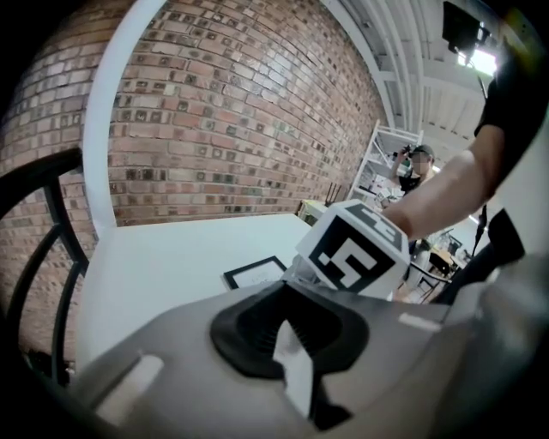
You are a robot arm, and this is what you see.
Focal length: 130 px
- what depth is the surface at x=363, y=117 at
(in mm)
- 1048 mm.
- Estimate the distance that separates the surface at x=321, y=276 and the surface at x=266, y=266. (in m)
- 0.230 m.
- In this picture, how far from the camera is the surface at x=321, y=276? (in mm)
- 108 mm.
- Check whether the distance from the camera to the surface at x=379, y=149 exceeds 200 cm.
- No.
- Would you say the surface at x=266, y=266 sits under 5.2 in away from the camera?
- No.
